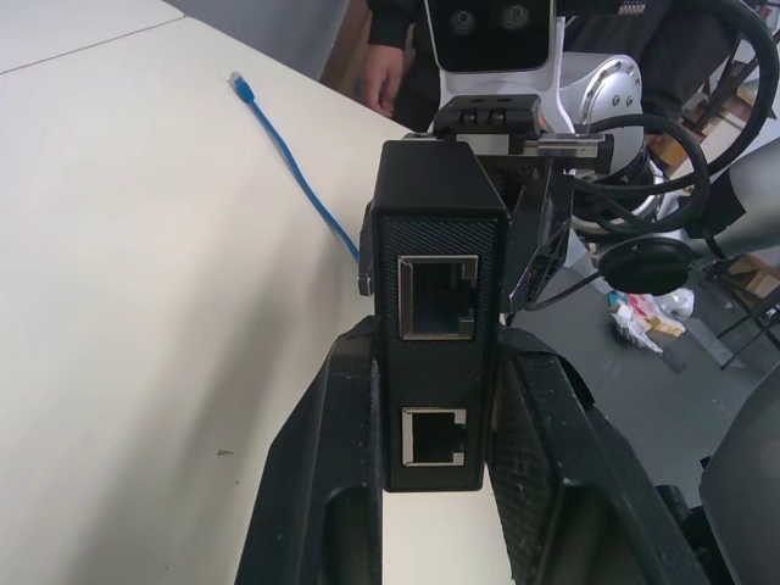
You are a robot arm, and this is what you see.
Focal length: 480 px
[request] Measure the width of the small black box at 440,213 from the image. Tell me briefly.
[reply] The width across the small black box at 440,213 works out to 2.0 centimeters.
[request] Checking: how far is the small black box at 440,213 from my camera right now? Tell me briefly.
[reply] The camera is separated from the small black box at 440,213 by 7.6 centimeters.
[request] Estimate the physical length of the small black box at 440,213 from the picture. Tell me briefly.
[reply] The object referred to as the small black box at 440,213 is roughly 7.5 centimeters long.
